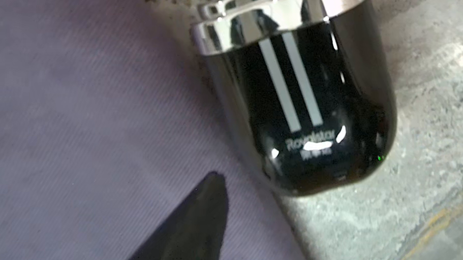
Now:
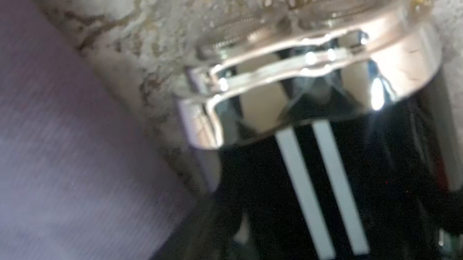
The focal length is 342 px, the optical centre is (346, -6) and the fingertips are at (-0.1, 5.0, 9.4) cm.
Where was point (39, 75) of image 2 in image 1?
[126, 11]
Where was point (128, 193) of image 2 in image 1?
[184, 102]
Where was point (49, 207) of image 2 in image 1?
[131, 107]
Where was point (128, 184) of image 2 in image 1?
[185, 95]
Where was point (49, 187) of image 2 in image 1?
[131, 91]
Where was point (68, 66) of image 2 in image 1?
[142, 9]
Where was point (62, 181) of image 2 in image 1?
[140, 87]
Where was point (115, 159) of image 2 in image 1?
[175, 76]
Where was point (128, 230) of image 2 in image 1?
[183, 132]
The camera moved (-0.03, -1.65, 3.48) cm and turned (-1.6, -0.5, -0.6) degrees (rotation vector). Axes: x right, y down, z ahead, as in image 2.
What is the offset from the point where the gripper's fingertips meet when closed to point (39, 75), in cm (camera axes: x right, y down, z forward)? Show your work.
In image 1: (126, 11)
Lens distortion: small
Corrected for the turn = (126, 11) rotated by (1.6, 0.5, 0.6) degrees = (130, -1)
Parallax in x = 130 − 39 = 91 px
Pixels from centre = 130 − 346 = -216 px
Depth = (focal length × move right − pixels from centre × move ahead) ÷ parallax = (342 × (-0.03) − (-216) × 3.48) ÷ 91 = (-10.26 − (-751.68)) ÷ 91 = 741.42 ÷ 91 = 8.1 cm
Right of the camera = (x − centre x) × depth ÷ focal length = (39 − 346) × 8.1 ÷ 342 = -7.3 cm
Down from the camera = (y − centre y) × depth ÷ focal length = (75 − (-6)) × 8.1 ÷ 342 = 1.9 cm
From the fingertips = (right, down, depth) − fingertips = (-7.3, 1.9, 8.1) − (-0.1, 5.0, 9.4) = (-7.2, -3.1, -1.3) cm
Between the fingers? no
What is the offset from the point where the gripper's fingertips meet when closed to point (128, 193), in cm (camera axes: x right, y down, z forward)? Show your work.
In image 1: (184, 102)
Lens distortion: small
Corrected for the turn = (184, 102) rotated by (1.6, 0.5, 0.6) degrees = (188, 90)
Parallax in y = 90 − 193 = -103 px
Pixels from centre = 90 − (-6) = 96 px
Depth = (focal length × move down − pixels from centre × move ahead) ÷ parallax = (342 × (-1.65) − 96 × 3.48) ÷ (-103) = (-564.3 − 334.08) ÷ (-103) = -898.38 ÷ (-103) = 8.7 cm
Right of the camera ≈ -5.6 cm
Down from the camera ≈ 4.8 cm
From the fingertips = (right, down, depth) − fingertips = (-5.6, 4.8, 8.7) − (-0.1, 5.0, 9.4) = (-5.5, -0.2, -0.7) cm
Between the fingers? no
